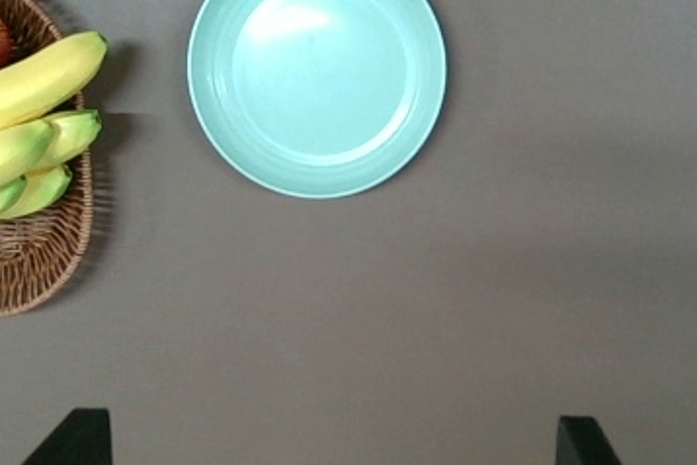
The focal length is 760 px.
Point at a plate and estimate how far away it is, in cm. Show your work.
Position in the image: (319, 51)
Edge pixels: (188, 67), (446, 67)
Size in the image = 446 − 188 = 258 px
Real size ≈ 19.8 cm
Distance from the camera = focal length × real size ÷ size in the image = 760 × 19.8 ÷ 258 = 58.3 cm
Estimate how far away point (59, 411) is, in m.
0.659
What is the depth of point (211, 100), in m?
0.589
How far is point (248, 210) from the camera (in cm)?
62.4
